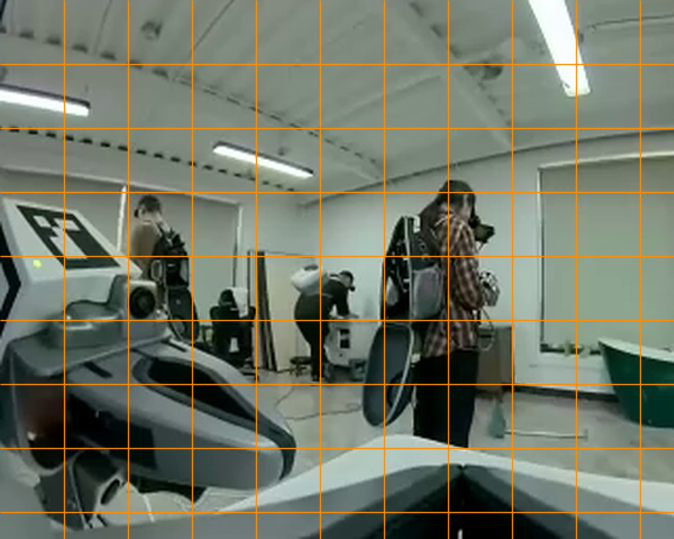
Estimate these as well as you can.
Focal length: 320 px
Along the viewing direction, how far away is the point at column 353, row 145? 14.1 ft
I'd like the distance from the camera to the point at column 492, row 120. 9.6 ft
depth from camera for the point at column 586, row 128 8.4 ft
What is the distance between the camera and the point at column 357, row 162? 14.7 ft
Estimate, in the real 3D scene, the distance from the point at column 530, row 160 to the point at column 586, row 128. 2.5 ft
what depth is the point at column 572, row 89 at 5.9 ft
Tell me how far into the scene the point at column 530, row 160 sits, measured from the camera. 10.5 ft
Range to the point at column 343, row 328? 14.2 ft
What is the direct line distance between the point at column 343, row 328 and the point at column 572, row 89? 12.2 ft
